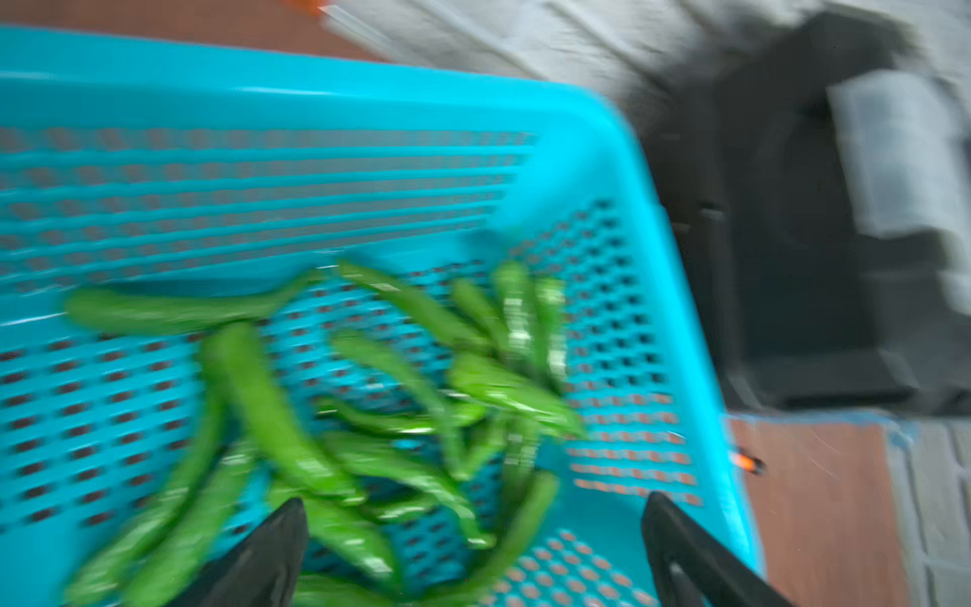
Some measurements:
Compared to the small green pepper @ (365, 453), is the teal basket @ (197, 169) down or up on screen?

Up.

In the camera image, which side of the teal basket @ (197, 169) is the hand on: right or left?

Right.

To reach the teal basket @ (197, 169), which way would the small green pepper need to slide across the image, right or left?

Left.

